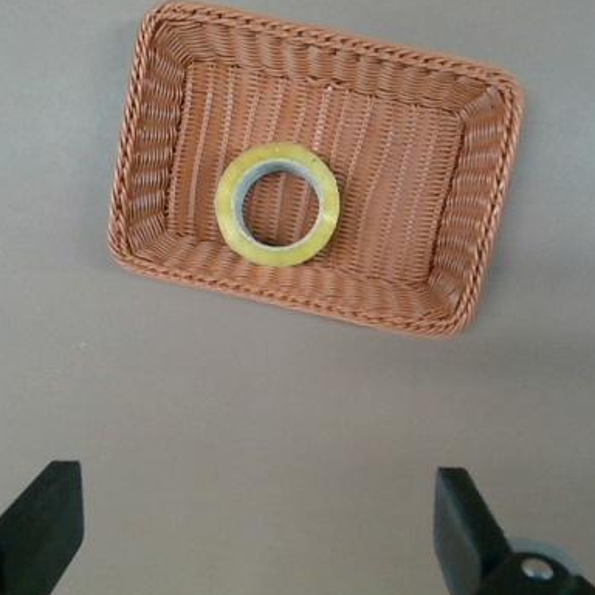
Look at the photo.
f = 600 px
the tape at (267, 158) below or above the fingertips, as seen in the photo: above
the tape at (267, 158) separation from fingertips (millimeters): 426
